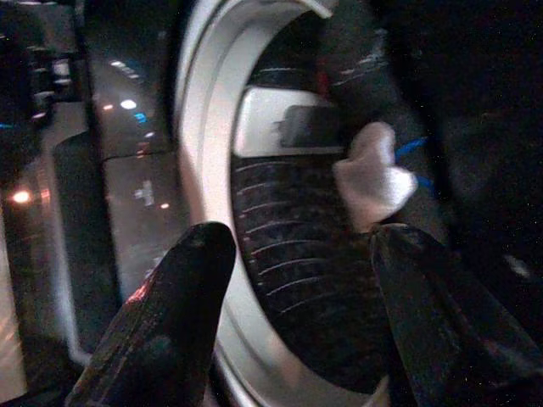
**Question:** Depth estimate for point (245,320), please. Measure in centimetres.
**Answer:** It's roughly 48.0cm from the lens.

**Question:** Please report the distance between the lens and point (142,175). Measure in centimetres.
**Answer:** 37.0cm or so.

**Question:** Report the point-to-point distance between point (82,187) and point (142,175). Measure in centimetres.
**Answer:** Somewhere around 5.9cm.

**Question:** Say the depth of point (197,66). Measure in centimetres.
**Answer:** It's roughly 40.6cm from the lens.

